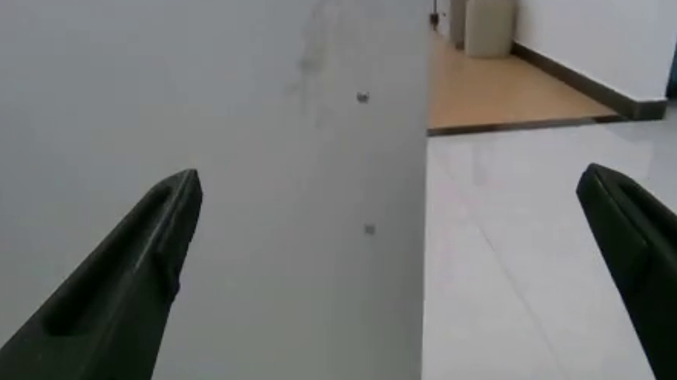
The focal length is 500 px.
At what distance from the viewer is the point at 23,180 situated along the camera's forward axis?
36.8 cm

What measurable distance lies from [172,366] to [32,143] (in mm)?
223

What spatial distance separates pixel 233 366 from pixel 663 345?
17.12 inches

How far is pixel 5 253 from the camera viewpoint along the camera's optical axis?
38.4cm

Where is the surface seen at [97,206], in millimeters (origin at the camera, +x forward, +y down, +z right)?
(385, 12, -181)

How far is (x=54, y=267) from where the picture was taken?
39.6 cm

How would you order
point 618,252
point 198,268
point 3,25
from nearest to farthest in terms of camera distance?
1. point 618,252
2. point 3,25
3. point 198,268

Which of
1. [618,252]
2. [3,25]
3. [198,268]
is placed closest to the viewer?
[618,252]

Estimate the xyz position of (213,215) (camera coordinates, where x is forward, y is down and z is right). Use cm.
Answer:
(41.0, 2.1, -10.0)

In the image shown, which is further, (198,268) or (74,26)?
(198,268)

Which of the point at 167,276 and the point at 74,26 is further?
the point at 74,26

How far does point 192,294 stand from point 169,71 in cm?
18.4

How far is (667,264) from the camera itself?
0.09 meters

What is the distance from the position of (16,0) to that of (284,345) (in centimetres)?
33.8

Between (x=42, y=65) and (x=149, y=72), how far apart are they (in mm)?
67

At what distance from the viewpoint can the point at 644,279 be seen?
92 millimetres

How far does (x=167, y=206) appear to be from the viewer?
0.11 meters

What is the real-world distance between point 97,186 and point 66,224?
39mm

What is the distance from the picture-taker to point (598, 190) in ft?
0.36

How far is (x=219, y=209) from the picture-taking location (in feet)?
1.35

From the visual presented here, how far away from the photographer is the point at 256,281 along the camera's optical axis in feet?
1.45

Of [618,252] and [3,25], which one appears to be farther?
[3,25]

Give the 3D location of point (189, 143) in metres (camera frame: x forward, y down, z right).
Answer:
(0.385, -0.035, -0.112)
